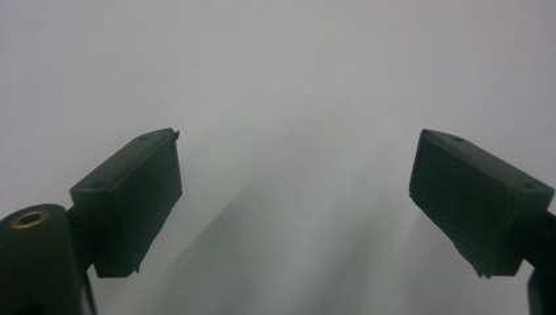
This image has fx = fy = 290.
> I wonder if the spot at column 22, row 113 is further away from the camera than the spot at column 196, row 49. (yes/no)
No
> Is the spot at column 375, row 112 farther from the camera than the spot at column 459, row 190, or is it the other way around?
The spot at column 375, row 112
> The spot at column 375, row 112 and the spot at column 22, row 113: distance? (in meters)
Approx. 0.182 m
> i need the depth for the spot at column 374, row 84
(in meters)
Approx. 0.166 m
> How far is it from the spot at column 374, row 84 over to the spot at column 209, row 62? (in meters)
Approx. 0.099 m
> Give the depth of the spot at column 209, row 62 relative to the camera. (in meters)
Approx. 0.171 m
